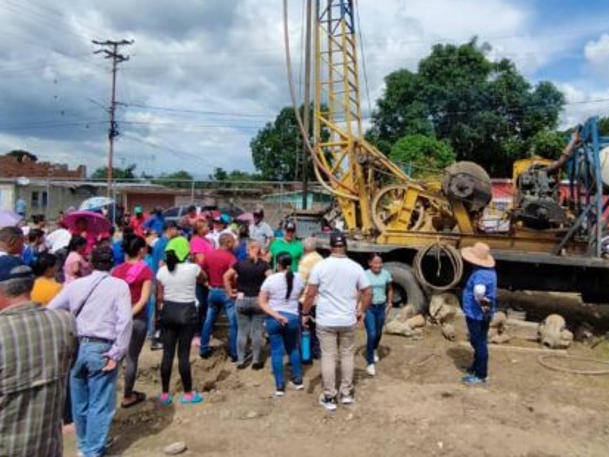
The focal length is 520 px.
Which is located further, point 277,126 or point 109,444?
point 277,126

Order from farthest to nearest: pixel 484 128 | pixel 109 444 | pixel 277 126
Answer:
pixel 277 126
pixel 484 128
pixel 109 444

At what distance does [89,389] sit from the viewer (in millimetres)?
4024

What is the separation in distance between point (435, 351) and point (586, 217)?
11.0 ft

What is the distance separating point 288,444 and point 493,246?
5565 millimetres

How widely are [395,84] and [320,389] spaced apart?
1110 inches

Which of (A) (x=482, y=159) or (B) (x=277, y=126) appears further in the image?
(B) (x=277, y=126)

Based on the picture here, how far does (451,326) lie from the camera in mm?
7937

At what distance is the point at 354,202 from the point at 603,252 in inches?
186

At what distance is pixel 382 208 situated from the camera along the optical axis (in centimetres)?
1009

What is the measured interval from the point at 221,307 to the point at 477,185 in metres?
4.64

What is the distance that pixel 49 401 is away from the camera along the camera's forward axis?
2514mm

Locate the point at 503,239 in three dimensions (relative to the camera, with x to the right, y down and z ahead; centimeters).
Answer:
(339, 17, 871)

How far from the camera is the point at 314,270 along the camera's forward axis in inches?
203

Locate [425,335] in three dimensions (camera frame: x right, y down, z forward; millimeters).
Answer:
(1831, 1584, 7897)

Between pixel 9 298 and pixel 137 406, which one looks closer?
pixel 9 298

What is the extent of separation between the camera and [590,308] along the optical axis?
994 cm

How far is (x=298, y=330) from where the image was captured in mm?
5643

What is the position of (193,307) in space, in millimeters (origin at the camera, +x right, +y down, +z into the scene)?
(-1032, 730, 5069)

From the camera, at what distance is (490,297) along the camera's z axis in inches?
224

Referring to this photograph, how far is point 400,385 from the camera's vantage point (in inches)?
231

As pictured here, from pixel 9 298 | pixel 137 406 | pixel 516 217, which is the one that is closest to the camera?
pixel 9 298

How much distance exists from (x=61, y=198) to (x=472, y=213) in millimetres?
25656
